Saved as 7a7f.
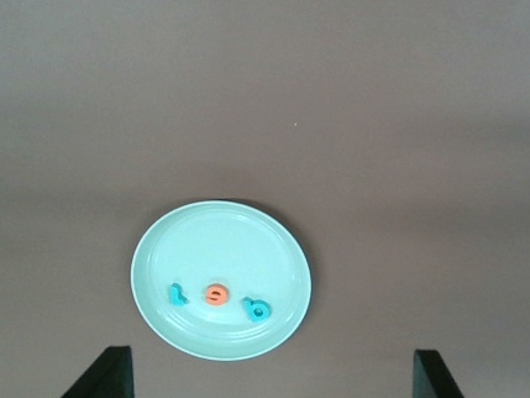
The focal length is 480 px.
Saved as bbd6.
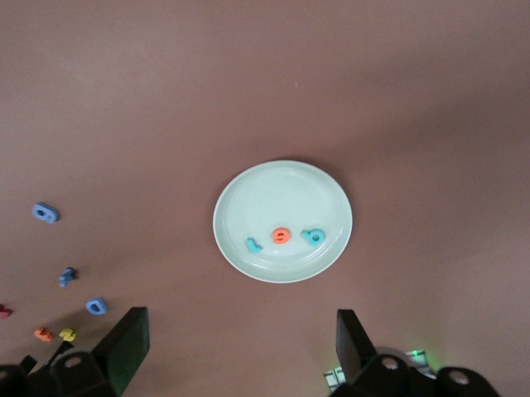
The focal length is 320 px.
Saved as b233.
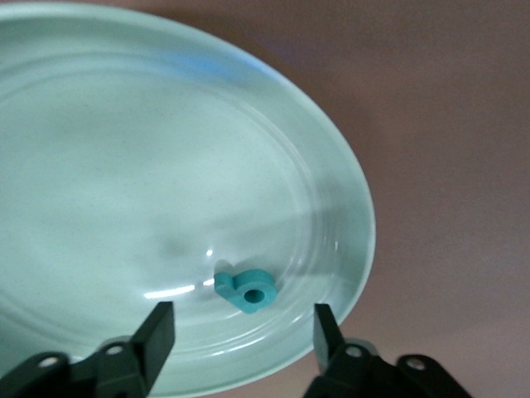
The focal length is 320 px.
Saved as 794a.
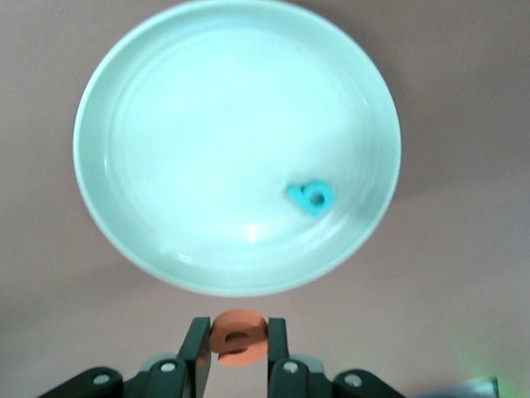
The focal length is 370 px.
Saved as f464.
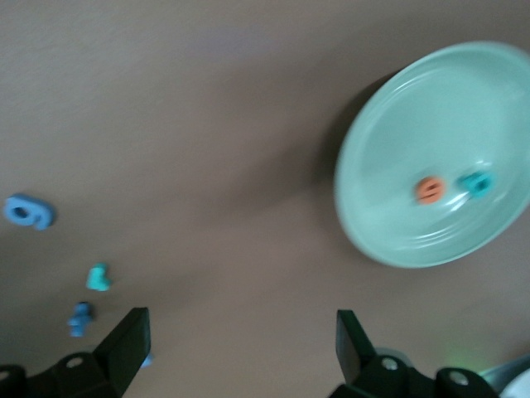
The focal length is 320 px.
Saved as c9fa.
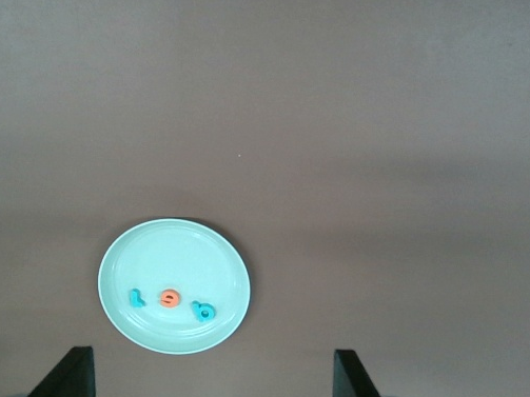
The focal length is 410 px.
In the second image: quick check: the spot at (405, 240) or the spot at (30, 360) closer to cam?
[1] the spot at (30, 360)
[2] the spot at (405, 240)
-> [2] the spot at (405, 240)
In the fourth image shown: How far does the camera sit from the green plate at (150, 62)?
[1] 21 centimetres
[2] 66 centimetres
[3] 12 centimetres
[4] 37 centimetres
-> [1] 21 centimetres
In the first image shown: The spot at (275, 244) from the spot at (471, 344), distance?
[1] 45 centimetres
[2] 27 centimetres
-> [2] 27 centimetres
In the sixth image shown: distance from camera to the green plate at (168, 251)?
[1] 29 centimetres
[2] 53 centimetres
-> [2] 53 centimetres
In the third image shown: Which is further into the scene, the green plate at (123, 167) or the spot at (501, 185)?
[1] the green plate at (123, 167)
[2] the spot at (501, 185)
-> [2] the spot at (501, 185)
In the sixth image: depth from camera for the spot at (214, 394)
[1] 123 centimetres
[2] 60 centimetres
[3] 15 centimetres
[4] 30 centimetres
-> [2] 60 centimetres
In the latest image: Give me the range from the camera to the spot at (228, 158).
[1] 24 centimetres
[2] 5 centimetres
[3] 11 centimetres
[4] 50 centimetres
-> [4] 50 centimetres
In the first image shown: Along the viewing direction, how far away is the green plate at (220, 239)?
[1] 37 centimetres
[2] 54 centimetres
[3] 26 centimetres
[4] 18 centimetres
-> [2] 54 centimetres
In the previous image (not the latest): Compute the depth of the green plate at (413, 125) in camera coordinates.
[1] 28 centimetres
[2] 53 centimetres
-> [1] 28 centimetres
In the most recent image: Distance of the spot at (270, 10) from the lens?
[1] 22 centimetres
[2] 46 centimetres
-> [2] 46 centimetres
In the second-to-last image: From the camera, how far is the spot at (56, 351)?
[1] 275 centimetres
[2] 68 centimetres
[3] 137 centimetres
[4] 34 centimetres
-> [4] 34 centimetres
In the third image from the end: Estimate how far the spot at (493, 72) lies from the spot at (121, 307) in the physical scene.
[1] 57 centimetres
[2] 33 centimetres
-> [2] 33 centimetres
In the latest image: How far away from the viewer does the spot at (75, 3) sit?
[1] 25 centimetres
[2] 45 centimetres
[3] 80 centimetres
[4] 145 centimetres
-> [2] 45 centimetres
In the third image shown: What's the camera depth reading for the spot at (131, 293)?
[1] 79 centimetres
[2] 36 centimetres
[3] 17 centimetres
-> [3] 17 centimetres
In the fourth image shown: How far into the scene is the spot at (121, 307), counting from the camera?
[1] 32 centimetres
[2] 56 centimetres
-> [1] 32 centimetres
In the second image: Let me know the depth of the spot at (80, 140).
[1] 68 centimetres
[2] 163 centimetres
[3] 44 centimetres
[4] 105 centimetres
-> [3] 44 centimetres
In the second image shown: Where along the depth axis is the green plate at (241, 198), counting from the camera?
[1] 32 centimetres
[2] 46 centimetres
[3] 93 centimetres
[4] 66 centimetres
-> [2] 46 centimetres
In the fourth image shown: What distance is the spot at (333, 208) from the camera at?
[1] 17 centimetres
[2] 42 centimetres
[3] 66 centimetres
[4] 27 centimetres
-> [4] 27 centimetres
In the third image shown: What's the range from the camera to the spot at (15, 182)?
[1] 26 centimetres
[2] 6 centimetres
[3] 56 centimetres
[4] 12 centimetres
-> [4] 12 centimetres
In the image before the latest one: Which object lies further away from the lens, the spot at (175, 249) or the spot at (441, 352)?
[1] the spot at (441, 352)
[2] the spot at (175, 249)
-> [1] the spot at (441, 352)
